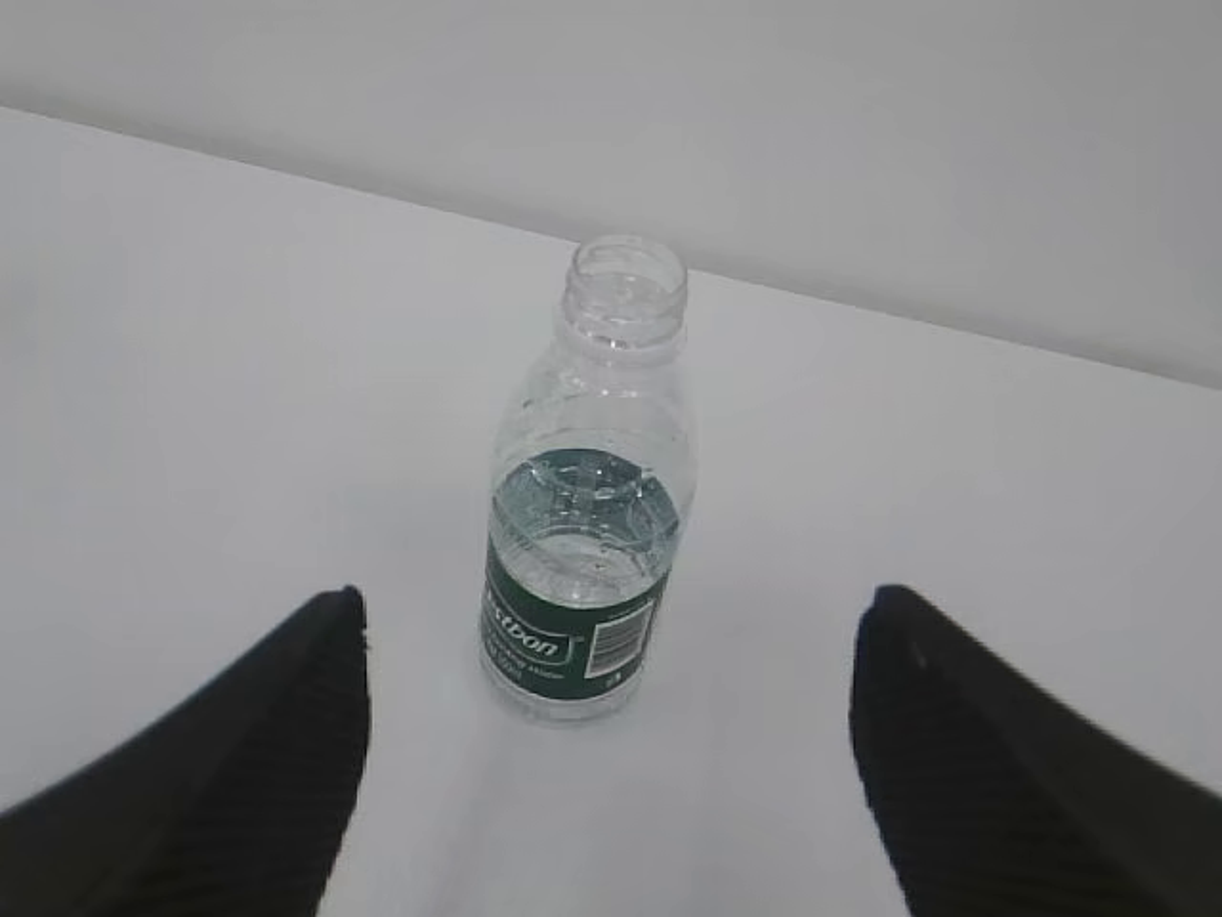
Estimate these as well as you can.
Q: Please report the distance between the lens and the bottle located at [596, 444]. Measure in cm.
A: Somewhere near 24.8 cm.
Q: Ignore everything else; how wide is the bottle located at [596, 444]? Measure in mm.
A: Best guess: 58 mm.
